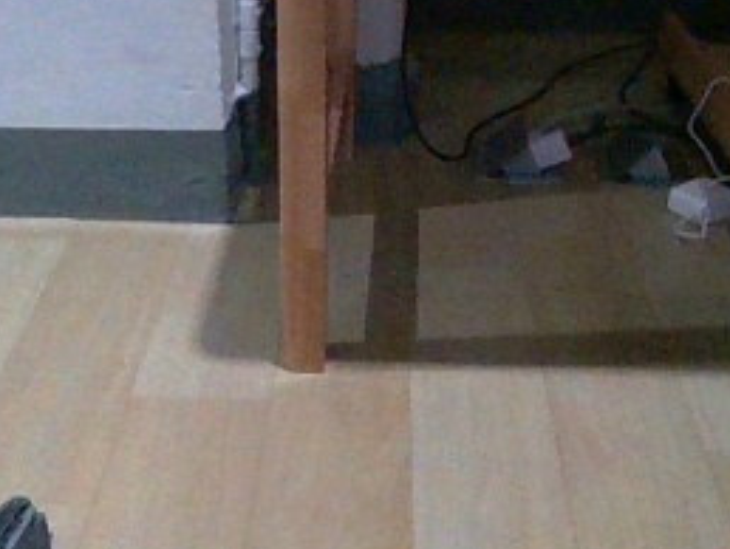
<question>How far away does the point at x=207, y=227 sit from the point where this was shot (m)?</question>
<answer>1.278</answer>
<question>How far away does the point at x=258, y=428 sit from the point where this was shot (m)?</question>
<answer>0.962</answer>
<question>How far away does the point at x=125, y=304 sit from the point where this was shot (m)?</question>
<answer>1.135</answer>
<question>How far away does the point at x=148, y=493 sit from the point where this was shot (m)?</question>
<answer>0.887</answer>
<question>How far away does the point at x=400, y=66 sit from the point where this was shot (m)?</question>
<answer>1.494</answer>
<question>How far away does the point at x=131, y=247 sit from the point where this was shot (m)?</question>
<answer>1.243</answer>
